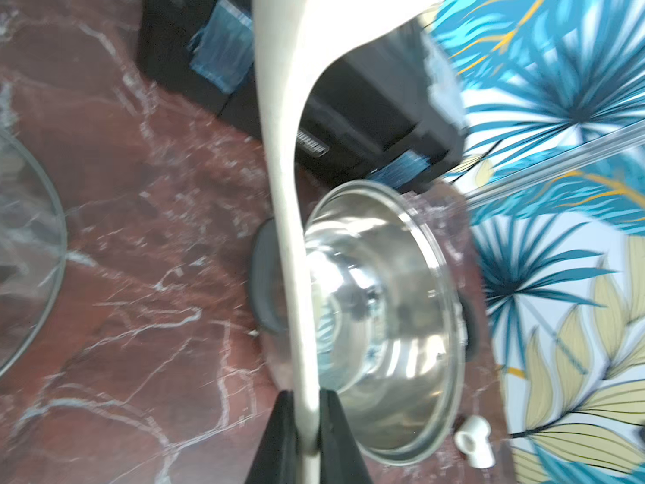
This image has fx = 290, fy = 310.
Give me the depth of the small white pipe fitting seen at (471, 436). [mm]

480 mm

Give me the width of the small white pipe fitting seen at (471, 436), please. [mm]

54 mm

